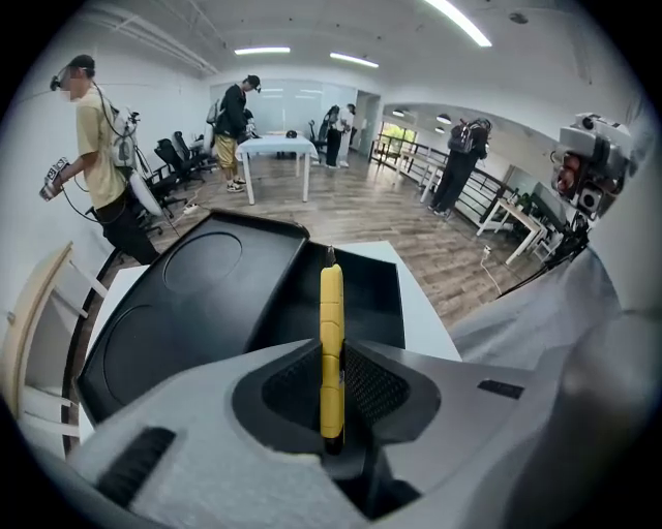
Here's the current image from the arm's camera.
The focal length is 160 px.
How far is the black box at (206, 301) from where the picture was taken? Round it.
10 cm
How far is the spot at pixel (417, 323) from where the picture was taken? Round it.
20 cm
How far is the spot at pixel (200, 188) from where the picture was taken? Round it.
216 cm
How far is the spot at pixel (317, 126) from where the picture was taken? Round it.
374 cm
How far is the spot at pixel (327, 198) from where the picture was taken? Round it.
216 cm
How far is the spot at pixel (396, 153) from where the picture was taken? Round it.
432 cm
